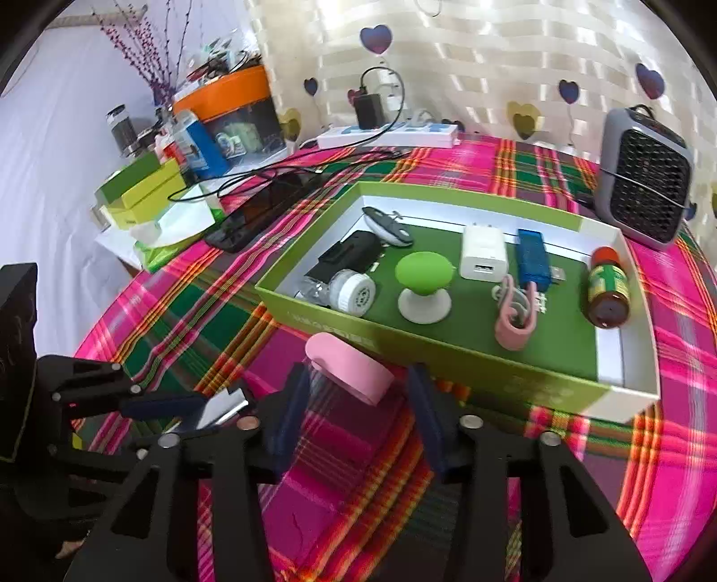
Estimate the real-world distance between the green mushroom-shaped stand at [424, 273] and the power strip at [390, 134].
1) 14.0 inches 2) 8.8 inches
1
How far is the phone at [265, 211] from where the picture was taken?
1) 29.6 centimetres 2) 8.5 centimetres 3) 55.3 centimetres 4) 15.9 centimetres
1
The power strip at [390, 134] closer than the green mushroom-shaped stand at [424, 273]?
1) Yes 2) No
2
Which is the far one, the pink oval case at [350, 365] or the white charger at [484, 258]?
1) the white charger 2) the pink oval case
1
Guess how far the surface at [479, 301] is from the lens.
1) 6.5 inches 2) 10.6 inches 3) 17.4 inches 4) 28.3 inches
1
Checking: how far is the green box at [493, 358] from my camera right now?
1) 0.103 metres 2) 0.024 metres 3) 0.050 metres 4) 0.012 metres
1
